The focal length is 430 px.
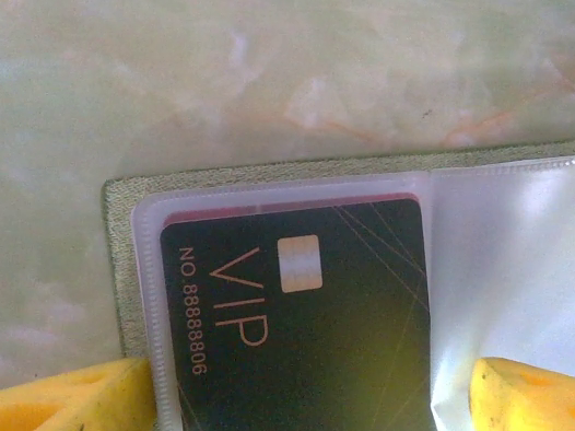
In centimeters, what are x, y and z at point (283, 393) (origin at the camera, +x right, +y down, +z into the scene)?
(-0.1, 3.8, 9.0)

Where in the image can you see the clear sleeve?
[525,252]

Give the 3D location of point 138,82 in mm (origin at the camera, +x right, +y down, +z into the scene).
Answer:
(-33, -29, 96)

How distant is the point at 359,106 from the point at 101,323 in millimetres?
77

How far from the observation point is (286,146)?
10.0 cm

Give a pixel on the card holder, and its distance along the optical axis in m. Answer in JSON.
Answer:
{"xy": [273, 171], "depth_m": 0.100}

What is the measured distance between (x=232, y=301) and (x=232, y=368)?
14 millimetres

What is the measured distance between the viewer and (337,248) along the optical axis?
90mm

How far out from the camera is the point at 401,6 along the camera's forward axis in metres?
0.104

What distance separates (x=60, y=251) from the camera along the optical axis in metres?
0.094

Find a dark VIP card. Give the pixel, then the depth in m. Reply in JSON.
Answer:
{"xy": [306, 328], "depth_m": 0.090}

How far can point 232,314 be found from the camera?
88mm

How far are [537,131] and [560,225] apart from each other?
2.5 cm

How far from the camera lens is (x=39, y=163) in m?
0.093

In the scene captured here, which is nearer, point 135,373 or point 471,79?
point 135,373

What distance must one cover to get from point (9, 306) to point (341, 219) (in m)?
0.073

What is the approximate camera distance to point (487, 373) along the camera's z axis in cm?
8.4

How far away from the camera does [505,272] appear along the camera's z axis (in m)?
0.105
